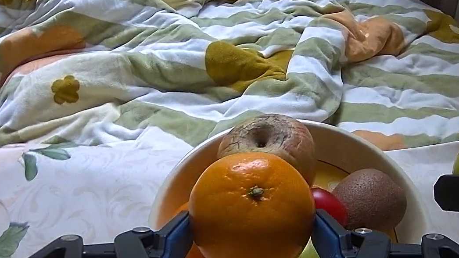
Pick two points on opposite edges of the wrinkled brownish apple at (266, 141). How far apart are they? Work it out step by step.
Real span ≈ 6.1 cm
Opposite edges: (229, 131), (314, 155)
Span in pixels = √((314 − 229)² + (155 − 131)²) = 88 px
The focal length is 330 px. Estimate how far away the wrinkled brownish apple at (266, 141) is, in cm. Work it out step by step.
Distance from the camera = focal length × real span / span in pixels = 330 × 6.1 / 88 = 22.9 cm
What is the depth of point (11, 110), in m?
0.545
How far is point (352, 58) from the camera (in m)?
0.711
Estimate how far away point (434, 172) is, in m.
0.289
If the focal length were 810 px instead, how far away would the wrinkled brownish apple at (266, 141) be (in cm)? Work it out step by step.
Distance from the camera = focal length × real span / span in pixels = 810 × 6.1 / 88 = 56.1 cm
